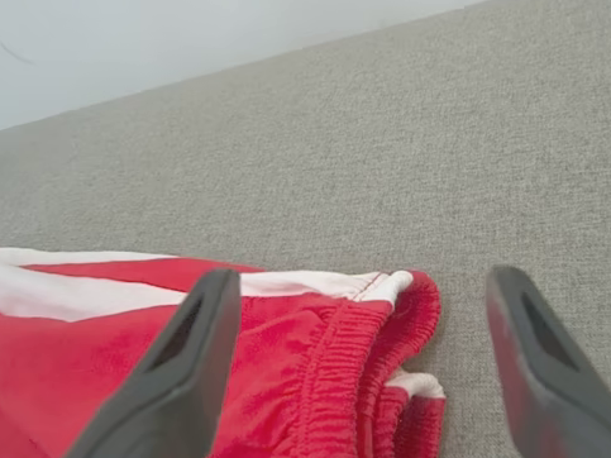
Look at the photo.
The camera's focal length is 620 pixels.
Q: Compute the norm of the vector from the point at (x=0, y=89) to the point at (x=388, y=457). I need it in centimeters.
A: 80.6 cm
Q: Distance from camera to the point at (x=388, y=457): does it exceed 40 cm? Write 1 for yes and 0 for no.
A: 0
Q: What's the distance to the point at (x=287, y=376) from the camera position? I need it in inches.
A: 6.9 in
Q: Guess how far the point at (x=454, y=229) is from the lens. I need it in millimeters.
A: 243 mm
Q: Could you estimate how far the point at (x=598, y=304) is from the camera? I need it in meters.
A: 0.194 m
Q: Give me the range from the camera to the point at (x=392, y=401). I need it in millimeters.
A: 172 mm
